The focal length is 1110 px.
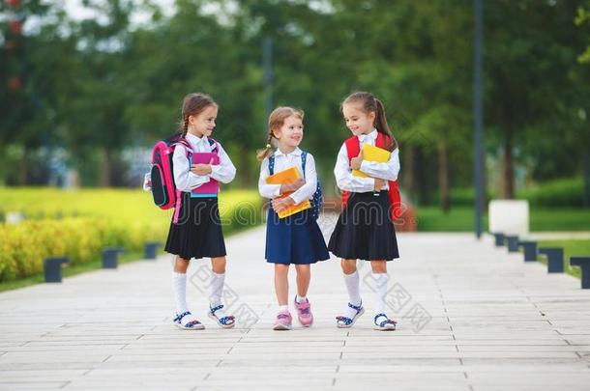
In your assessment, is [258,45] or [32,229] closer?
[32,229]

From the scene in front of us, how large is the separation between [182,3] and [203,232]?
43.2 m

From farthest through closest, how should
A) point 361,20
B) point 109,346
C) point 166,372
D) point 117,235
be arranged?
1. point 361,20
2. point 117,235
3. point 109,346
4. point 166,372

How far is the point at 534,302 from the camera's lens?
10.3 metres

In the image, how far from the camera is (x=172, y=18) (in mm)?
50500

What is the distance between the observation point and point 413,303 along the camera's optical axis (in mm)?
10461

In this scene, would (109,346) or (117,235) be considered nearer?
(109,346)

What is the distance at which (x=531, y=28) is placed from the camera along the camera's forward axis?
3519cm

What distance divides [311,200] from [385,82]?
1087 inches

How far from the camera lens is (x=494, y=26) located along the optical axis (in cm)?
3528

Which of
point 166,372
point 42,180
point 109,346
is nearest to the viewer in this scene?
point 166,372

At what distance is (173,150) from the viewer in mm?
8594

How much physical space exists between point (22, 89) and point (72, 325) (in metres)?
44.3

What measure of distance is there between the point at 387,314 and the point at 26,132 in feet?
145

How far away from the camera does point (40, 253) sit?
608 inches

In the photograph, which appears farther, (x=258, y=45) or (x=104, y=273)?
(x=258, y=45)

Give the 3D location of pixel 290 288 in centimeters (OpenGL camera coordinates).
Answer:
(-5, -103, -1242)

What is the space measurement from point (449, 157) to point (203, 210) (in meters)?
48.7

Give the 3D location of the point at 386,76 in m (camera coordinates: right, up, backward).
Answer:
(2.98, 3.89, -36.41)

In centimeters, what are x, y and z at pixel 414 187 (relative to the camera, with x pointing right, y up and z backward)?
(618, 40, -5769)

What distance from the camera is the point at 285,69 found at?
48719 millimetres

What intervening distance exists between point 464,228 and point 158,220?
36.0 ft

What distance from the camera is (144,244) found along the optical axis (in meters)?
20.3
